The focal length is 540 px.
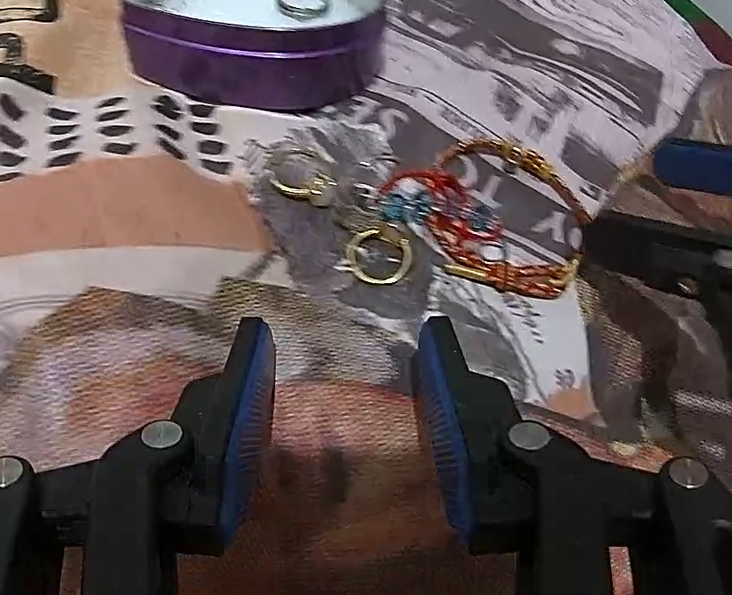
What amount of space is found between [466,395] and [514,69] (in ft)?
0.54

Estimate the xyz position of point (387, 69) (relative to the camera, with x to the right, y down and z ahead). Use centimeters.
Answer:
(0.9, -8.9, 19.9)

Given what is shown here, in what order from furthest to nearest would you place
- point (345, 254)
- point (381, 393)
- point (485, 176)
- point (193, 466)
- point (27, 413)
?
1. point (485, 176)
2. point (345, 254)
3. point (381, 393)
4. point (27, 413)
5. point (193, 466)

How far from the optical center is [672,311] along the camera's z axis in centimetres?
16.0

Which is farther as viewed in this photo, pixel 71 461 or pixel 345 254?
pixel 345 254

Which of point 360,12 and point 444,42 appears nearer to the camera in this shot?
point 360,12

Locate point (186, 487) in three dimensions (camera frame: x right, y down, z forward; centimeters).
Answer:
(-2.6, 2.9, 7.4)

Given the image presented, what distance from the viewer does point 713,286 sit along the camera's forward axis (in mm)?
111

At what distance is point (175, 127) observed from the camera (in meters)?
0.17

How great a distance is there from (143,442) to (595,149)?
0.618 ft

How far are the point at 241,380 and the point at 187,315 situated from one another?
0.03 m

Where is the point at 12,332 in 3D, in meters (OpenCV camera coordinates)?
(-0.079, 0.011, 0.103)

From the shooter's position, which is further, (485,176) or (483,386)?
(485,176)

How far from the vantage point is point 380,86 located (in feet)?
0.64

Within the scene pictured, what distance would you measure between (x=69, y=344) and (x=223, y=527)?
0.06 m

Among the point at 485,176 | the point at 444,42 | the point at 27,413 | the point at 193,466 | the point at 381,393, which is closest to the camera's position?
the point at 193,466

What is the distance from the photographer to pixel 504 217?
0.17 m

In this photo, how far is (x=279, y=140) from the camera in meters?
0.18

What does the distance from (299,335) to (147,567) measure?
8.7 centimetres

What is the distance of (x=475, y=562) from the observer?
0.357 ft

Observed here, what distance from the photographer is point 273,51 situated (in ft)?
0.53

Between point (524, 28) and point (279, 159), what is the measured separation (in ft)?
0.46

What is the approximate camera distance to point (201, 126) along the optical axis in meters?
0.18
